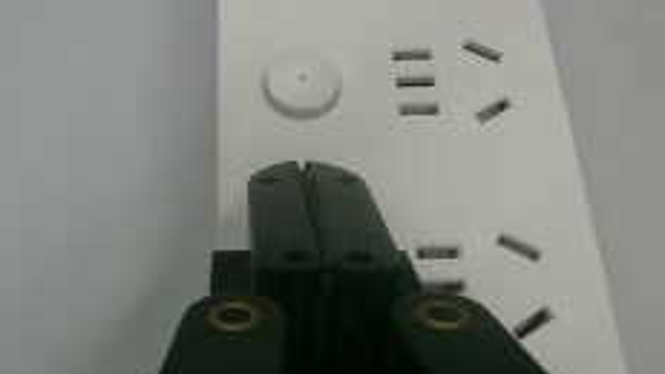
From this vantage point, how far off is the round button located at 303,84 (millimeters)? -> 124 millimeters
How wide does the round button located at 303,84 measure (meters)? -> 0.015 meters
